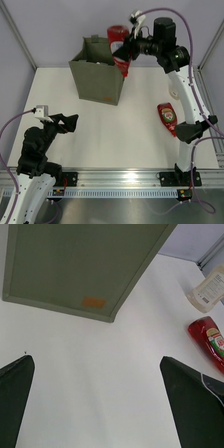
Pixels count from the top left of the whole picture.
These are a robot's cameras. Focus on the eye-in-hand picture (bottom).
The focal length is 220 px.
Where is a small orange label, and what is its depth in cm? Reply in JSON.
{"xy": [94, 302], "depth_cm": 47.3}
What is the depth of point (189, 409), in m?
0.11
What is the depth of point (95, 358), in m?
0.45
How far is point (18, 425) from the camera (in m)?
0.12
